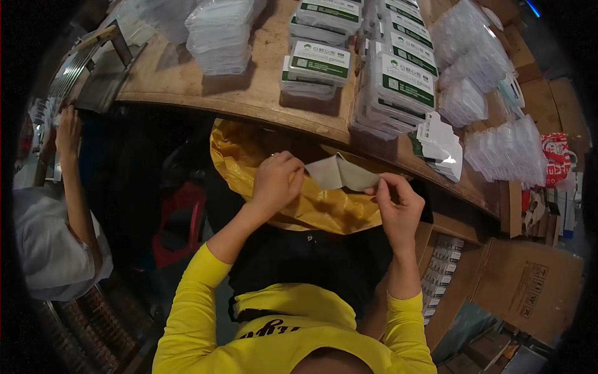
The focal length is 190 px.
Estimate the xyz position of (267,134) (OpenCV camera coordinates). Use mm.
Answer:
(-125, -204, 594)

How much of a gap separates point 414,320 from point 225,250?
1.104ft

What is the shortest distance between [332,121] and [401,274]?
0.883ft

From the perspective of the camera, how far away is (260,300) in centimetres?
35.5

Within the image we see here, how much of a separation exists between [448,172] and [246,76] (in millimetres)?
426

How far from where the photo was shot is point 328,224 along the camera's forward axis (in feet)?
1.46

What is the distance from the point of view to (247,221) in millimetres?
277

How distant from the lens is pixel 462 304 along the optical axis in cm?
49.0

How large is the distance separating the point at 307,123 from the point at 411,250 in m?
0.25

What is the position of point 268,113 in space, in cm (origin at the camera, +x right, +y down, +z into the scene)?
(-5.9, -13.2, 27.9)

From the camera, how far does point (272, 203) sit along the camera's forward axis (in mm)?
274

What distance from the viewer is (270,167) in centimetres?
27.6

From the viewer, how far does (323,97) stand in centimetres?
27.2

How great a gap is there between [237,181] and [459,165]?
477 millimetres

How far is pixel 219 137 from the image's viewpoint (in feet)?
1.09

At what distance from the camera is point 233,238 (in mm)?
273

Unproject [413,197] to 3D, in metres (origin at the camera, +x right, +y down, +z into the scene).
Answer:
(0.137, 0.001, 0.215)
